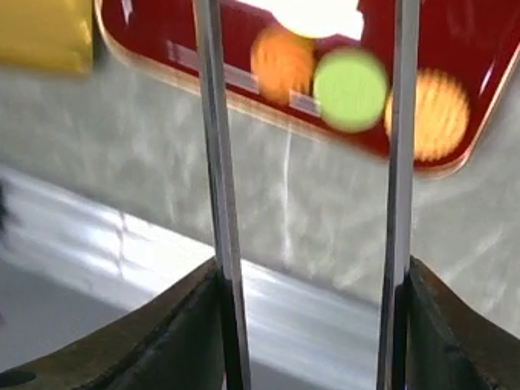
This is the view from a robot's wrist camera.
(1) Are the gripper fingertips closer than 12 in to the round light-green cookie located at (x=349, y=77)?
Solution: yes
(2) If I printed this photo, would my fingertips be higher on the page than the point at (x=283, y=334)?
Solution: yes
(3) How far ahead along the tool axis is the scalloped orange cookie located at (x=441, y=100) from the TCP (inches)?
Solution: 7.0 in
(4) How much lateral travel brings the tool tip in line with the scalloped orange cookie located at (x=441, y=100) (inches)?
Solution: right 2.5 in
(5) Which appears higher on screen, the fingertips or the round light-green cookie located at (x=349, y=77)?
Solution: the round light-green cookie located at (x=349, y=77)
